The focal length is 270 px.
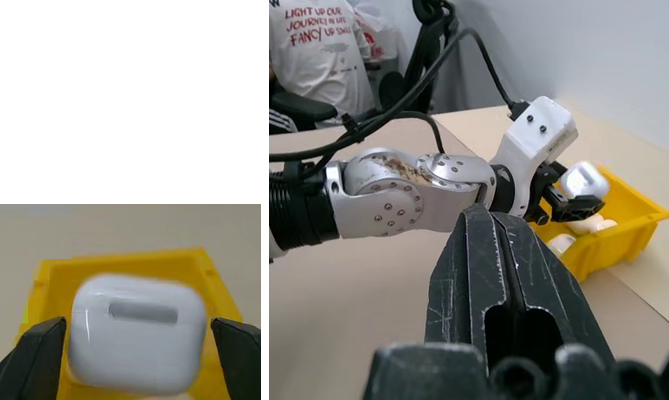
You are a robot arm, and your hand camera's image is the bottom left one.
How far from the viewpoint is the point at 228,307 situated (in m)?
0.137

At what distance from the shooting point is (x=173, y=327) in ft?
0.298

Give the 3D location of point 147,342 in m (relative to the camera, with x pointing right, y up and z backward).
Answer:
(0.006, -0.014, -0.090)

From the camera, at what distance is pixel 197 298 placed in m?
0.094

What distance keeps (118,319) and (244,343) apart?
1.59 inches

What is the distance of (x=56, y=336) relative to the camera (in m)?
0.089

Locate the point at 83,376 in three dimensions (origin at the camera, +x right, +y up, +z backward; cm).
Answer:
(-1.7, -2.7, -9.2)

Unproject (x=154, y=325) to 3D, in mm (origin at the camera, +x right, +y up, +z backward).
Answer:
(8, -8, -91)

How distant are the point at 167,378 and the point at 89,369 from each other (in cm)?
2.7

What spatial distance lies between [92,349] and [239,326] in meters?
0.049

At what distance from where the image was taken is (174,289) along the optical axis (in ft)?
0.310

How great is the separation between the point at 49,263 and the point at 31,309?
4.1 centimetres

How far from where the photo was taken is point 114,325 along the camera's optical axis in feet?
0.295

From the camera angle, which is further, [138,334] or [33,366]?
[138,334]

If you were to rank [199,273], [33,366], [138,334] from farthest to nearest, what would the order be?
1. [199,273]
2. [138,334]
3. [33,366]

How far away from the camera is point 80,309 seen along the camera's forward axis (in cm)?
9.2

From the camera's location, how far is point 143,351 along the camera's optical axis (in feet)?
0.295

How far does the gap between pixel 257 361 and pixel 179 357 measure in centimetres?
2.6

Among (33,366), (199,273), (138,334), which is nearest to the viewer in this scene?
(33,366)

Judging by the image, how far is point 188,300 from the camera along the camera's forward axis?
0.092 m

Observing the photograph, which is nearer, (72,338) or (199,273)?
(72,338)

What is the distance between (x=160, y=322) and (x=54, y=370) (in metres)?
0.039

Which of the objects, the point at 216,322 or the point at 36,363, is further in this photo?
the point at 216,322
